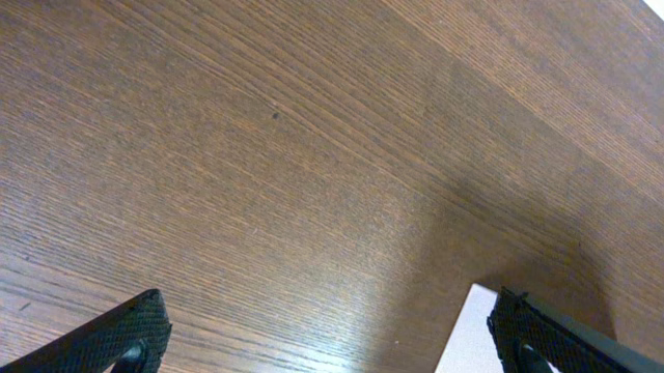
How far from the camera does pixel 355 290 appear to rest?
0.25 meters

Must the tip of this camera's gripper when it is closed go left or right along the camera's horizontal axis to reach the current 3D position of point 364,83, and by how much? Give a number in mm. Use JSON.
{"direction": "right", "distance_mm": 24}

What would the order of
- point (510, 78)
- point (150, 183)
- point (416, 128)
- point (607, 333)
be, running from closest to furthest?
point (150, 183) → point (416, 128) → point (510, 78) → point (607, 333)

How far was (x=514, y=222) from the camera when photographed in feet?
0.93

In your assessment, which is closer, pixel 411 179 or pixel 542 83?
pixel 411 179

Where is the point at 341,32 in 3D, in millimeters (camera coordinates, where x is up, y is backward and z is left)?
(106, -230, -6)

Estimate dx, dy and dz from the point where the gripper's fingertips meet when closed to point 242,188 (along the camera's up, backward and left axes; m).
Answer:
(0.033, -0.124, 0.058)

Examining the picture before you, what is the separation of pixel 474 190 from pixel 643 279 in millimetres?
227

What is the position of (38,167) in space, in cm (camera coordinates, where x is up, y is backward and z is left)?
(1.1, -18.8, 16.6)

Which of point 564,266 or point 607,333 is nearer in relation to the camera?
point 564,266

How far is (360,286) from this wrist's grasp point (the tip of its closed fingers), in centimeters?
15.9

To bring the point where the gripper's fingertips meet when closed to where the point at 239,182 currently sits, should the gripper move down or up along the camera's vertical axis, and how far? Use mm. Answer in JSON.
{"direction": "up", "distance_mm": 37}

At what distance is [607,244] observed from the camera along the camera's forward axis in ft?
1.04

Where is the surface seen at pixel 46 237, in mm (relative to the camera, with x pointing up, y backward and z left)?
(-29, -191, 164)

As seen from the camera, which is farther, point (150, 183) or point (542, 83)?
point (542, 83)

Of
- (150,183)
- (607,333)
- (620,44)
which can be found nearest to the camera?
(150,183)

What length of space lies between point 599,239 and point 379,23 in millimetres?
284

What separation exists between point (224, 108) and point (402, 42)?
5.26 inches

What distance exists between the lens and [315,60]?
0.742ft

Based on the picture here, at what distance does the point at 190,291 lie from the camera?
0.21 metres

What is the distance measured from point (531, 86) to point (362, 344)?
0.816 ft

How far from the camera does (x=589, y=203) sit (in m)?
0.31

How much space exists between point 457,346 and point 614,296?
18.1cm

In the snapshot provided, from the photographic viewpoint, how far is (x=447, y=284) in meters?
0.27

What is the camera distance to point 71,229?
194mm

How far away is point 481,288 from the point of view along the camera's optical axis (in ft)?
0.91

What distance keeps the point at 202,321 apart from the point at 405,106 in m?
0.20
